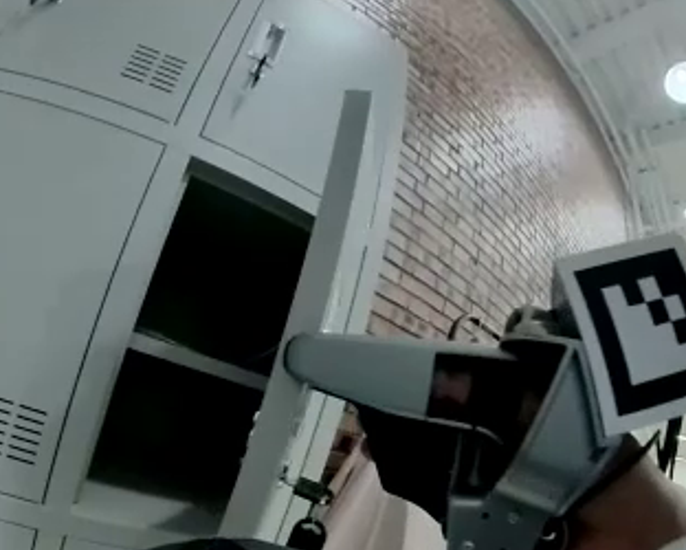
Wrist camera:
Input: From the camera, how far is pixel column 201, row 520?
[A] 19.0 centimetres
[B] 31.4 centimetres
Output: [B]
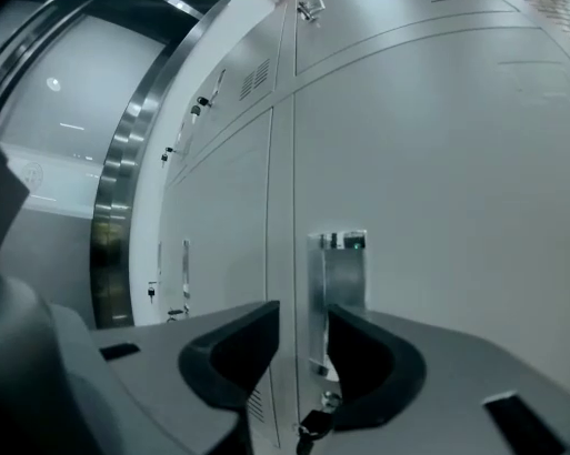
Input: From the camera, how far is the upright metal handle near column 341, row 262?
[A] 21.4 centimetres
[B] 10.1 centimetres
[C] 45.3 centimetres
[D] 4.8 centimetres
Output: [B]
